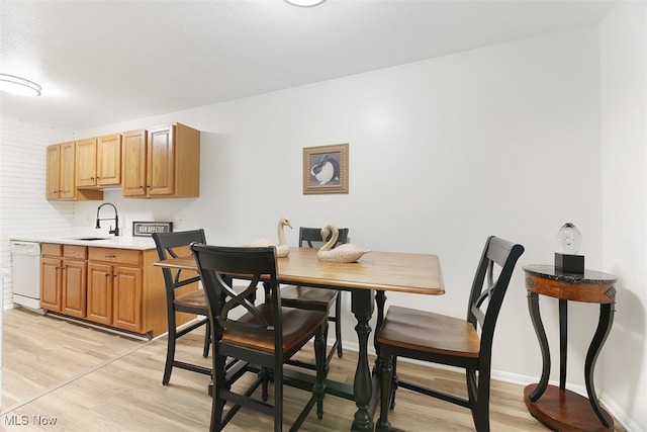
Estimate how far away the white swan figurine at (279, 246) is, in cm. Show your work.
Edges: (245, 245), (287, 245)
Physical span ≈ 28.5 cm
Span in the image = 287 − 245 = 42 px
Focal length ≈ 260 px
Depth = focal length × physical span ÷ span in the image = 260 × 28.5 ÷ 42 = 176.4 cm
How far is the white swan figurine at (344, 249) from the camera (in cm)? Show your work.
Edges: (317, 251), (368, 251)
Physical span ≈ 29.5 cm
Span in the image = 368 − 317 = 51 px
Depth = focal length × physical span ÷ span in the image = 260 × 29.5 ÷ 51 = 150.4 cm
